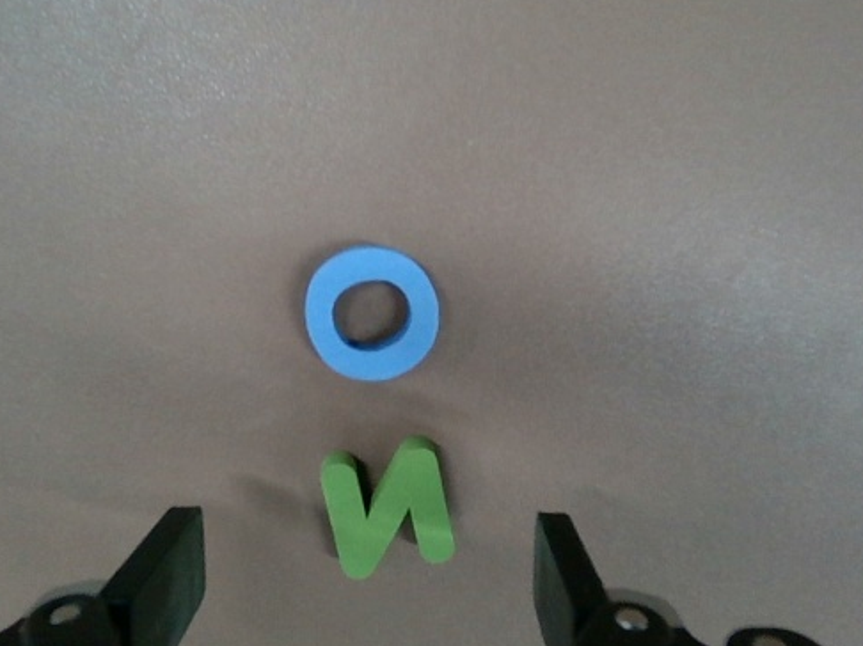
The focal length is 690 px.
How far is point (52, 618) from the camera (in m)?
0.107
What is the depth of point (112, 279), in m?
0.171
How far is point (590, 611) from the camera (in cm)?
11.5
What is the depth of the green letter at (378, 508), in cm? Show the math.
Real span ≈ 3.0 cm
Endpoints: (328, 519), (445, 495)
Apparent span = √((445 - 328)² + (519 - 495)²) = 119 px
Distance from the camera = focal length · real span / apparent span = 690 · 3.0 / 119 = 17.4 cm
